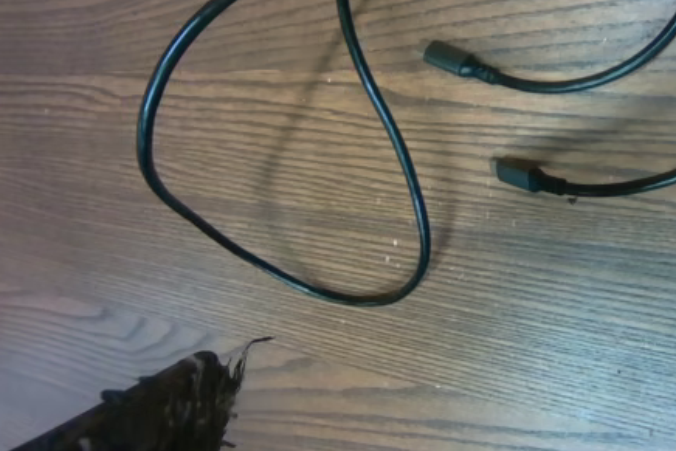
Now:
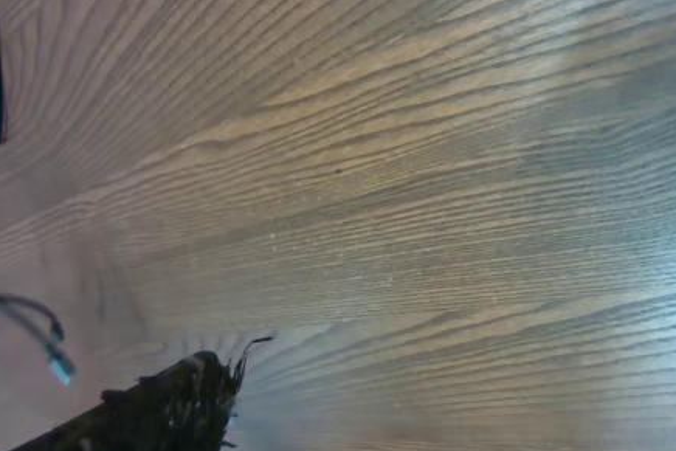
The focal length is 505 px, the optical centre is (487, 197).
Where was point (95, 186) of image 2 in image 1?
[136, 77]
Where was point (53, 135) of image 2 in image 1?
out of view
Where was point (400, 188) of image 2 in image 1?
[660, 256]
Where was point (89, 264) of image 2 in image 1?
[50, 170]
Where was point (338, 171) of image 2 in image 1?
[572, 200]
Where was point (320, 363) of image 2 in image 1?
[355, 424]
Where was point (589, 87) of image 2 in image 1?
out of view
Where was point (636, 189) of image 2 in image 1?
out of view
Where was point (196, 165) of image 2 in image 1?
[332, 109]
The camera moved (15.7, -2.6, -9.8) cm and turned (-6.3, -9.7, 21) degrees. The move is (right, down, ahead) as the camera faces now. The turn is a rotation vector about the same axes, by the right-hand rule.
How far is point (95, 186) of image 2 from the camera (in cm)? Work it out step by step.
In image 1: (136, 77)
Lens distortion: small
Corrected for the turn = (136, 77) rotated by (6.3, 9.7, -21) degrees = (218, 143)
Shift in x = 218 − 95 = 123 px
Pixels from centre = 218 − 487 = -269 px
Depth = (focal length × move right − pixels from centre × move ahead) ÷ shift = (505 × 15.7 − (-269) × (-9.8)) ÷ 123 = (7928.5 − 2636.2) ÷ 123 = 5292.3 ÷ 123 = 43.0 cm
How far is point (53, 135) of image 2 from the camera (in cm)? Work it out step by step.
In image 1: out of view, so can't triangulate
Estimated depth ≈ 41.6 cm
